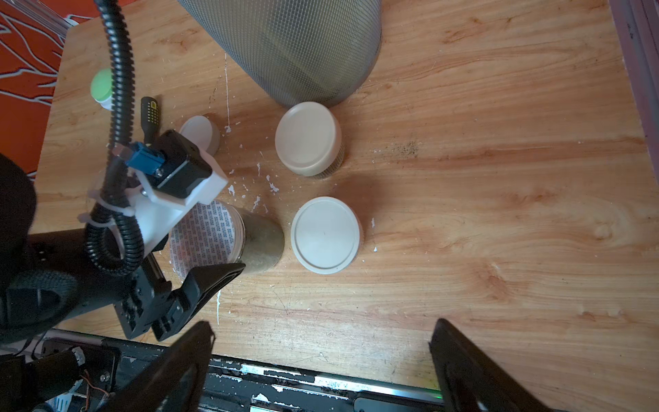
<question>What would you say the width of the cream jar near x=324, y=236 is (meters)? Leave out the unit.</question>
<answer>0.080</answer>
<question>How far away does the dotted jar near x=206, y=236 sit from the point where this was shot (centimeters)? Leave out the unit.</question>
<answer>23.7</answer>
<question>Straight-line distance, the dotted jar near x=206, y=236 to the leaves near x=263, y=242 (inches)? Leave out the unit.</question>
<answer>2.6</answer>
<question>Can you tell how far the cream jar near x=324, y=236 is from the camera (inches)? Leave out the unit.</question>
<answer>10.0</answer>
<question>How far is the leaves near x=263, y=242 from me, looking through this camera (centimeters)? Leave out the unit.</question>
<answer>28.0</answer>
